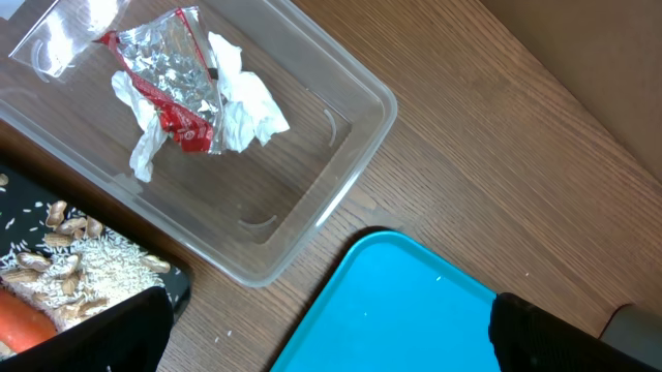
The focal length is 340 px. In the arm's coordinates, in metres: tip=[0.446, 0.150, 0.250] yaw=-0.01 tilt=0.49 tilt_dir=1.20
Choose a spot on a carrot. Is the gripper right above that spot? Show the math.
Carrot: at (26, 326)
Going straight down, the gripper lands at: (285, 219)
Gap right in the picture: about -0.220 m
Gap up in the picture: about -0.087 m
Picture right, in the arm's axes = (cos(yaw), sin(yaw)) = (cos(-0.01), sin(-0.01)) = (1.000, -0.010)
Picture up, in the arm's axes = (-sin(yaw), cos(yaw)) = (0.010, 1.000)
Move = gap right * picture right + gap up * picture up = -0.220 * (1.000, -0.010) + (-0.087) * (0.010, 1.000) = (-0.221, -0.085) m
Target = tip + move = (0.446, 0.150) + (-0.221, -0.085) = (0.225, 0.065) m
Length of the move = sqrt((-0.221)^2 + (-0.085)^2) = 0.237 m
Lined up (within 0.02 m)? 0.237 >= 0.02, so no
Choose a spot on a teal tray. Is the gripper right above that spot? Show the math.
Teal tray: at (396, 318)
Going straight down, the gripper lands at: (285, 219)
Gap right in the picture: about 0.120 m
Gap up in the picture: about -0.110 m
Picture right, in the arm's axes = (cos(yaw), sin(yaw)) = (cos(-0.01), sin(-0.01)) = (1.000, -0.010)
Picture up, in the arm's axes = (-sin(yaw), cos(yaw)) = (0.010, 1.000)
Move = gap right * picture right + gap up * picture up = 0.120 * (1.000, -0.010) + (-0.110) * (0.010, 1.000) = (0.119, -0.111) m
Target = tip + move = (0.446, 0.150) + (0.119, -0.111) = (0.565, 0.039) m
Length of the move = sqrt(0.119^2 + (-0.111)^2) = 0.163 m
Lined up (within 0.02 m)? 0.163 >= 0.02, so no
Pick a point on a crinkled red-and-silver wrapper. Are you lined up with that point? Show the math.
Crinkled red-and-silver wrapper: at (161, 50)
Going straight down, the gripper lands at: (285, 219)
Gap right in the picture: about -0.103 m
Gap up in the picture: about 0.144 m
Picture right, in the arm's axes = (cos(yaw), sin(yaw)) = (cos(-0.01), sin(-0.01)) = (1.000, -0.010)
Picture up, in the arm's axes = (-sin(yaw), cos(yaw)) = (0.010, 1.000)
Move = gap right * picture right + gap up * picture up = -0.103 * (1.000, -0.010) + 0.144 * (0.010, 1.000) = (-0.102, 0.145) m
Target = tip + move = (0.446, 0.150) + (-0.102, 0.145) = (0.344, 0.295) m
Length of the move = sqrt((-0.102)^2 + 0.145^2) = 0.177 m
Lined up (within 0.02 m)? 0.177 >= 0.02, so no
